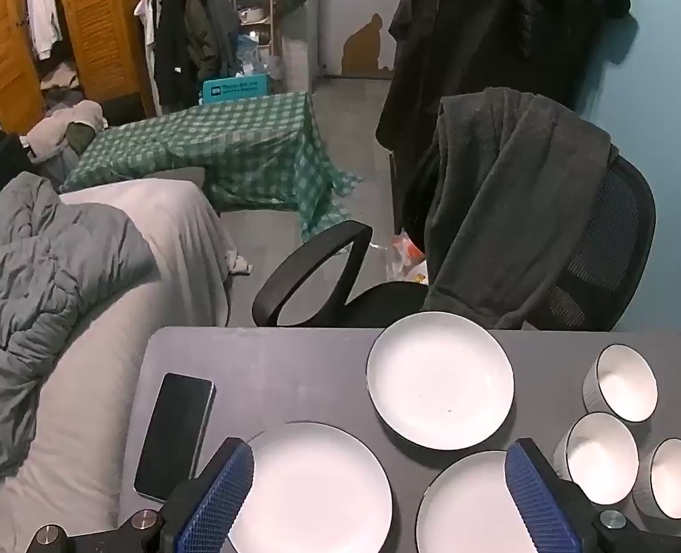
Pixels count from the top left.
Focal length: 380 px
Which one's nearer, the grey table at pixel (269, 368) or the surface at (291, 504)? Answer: the surface at (291, 504)
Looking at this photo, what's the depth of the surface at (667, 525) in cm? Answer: approximately 26.0 centimetres
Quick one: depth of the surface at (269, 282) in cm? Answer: approximately 59.0 centimetres
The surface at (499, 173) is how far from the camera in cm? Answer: approximately 53.7 centimetres
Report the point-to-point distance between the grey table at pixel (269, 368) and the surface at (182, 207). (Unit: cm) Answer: approximately 78.4 centimetres
